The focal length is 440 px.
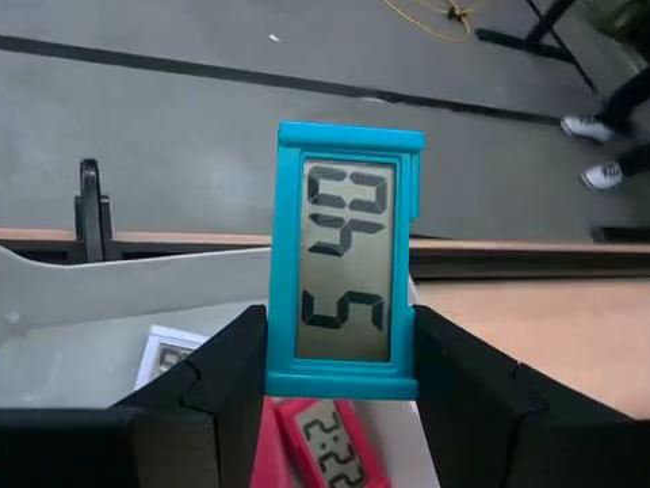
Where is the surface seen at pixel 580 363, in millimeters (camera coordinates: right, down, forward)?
(191, 90, 341)

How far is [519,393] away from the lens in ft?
0.217

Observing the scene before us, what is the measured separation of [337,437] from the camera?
0.216 meters

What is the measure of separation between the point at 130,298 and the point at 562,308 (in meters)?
0.328

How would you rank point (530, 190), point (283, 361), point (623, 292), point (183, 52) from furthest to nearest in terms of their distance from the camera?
point (530, 190) → point (183, 52) → point (623, 292) → point (283, 361)

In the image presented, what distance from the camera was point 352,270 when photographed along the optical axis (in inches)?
3.91

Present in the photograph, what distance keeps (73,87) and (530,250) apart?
1412mm

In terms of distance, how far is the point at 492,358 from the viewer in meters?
0.078

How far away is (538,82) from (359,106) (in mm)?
1373

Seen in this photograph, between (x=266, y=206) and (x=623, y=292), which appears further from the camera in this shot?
(x=266, y=206)

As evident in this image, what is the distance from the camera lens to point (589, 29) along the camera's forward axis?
329.9 cm

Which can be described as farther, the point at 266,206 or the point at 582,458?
the point at 266,206

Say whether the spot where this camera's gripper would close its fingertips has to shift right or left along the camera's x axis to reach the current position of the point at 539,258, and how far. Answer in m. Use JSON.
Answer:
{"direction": "right", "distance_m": 0.172}

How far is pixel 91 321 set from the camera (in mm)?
208

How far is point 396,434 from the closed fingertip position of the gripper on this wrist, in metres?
0.138

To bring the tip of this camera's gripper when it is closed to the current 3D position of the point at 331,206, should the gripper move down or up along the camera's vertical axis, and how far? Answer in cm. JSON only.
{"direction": "up", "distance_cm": 2.9}

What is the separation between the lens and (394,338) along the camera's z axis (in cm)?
9.8

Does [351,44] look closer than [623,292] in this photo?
No

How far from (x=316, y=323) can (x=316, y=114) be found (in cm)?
165.1

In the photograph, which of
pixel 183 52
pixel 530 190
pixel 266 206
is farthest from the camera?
pixel 530 190

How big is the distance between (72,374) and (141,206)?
1065mm

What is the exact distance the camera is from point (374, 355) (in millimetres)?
98

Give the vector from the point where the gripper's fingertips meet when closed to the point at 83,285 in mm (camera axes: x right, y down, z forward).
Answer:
(-115, -1, 86)

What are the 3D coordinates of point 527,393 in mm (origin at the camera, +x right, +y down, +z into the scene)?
(30, 22, 66)

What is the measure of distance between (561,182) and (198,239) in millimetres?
2198

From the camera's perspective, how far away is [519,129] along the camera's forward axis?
2212mm

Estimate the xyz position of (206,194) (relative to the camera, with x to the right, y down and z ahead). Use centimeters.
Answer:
(-35.3, -14.6, 128.1)
